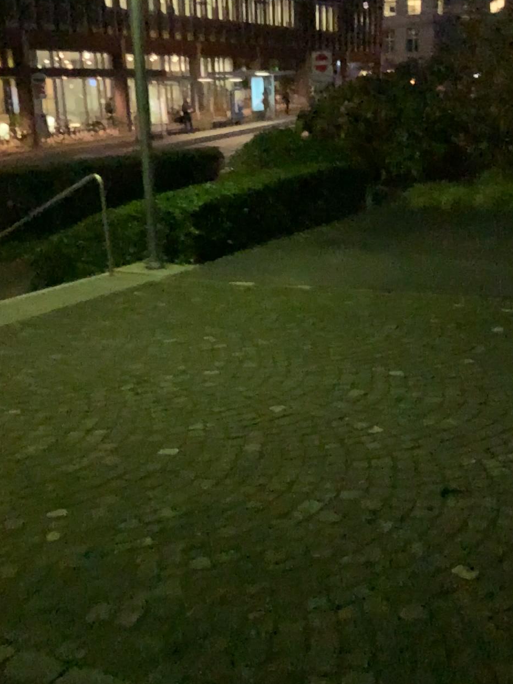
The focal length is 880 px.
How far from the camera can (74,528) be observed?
3.41 metres

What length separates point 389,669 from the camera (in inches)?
96.0

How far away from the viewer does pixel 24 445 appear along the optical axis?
4.33m

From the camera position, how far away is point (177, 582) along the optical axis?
2972mm

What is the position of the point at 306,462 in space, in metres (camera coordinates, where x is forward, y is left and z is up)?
(3.93, -0.23, -0.54)

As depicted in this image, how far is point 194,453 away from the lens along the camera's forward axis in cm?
410

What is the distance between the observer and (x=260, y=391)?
4947 millimetres

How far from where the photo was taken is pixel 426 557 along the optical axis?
3.03 metres

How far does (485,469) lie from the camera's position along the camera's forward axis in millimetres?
3740

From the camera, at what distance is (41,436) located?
4428 mm

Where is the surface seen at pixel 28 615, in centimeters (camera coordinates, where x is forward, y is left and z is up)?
(282, 73, -88)

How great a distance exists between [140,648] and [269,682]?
425mm

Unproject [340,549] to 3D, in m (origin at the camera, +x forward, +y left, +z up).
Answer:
(3.13, -0.30, -0.74)
